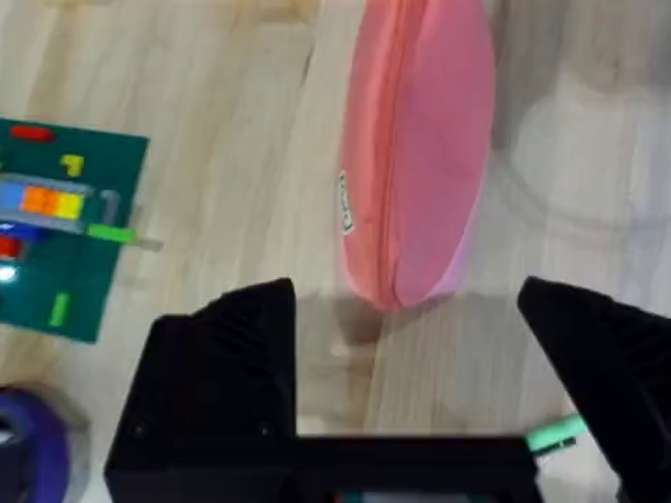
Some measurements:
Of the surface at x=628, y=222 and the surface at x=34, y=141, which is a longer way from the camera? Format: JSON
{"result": "surface at x=34, y=141"}
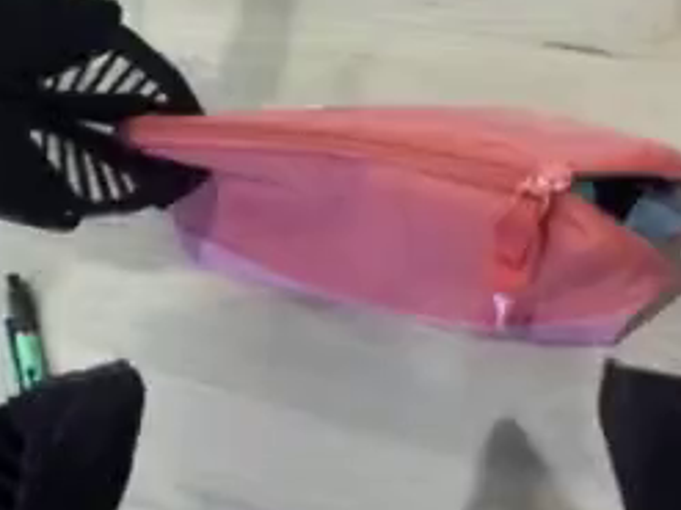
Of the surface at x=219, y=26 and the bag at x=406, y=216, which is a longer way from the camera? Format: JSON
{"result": "surface at x=219, y=26"}
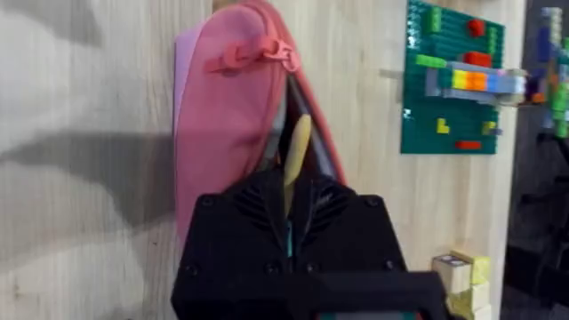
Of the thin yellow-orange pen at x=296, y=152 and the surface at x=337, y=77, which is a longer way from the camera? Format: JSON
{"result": "surface at x=337, y=77"}
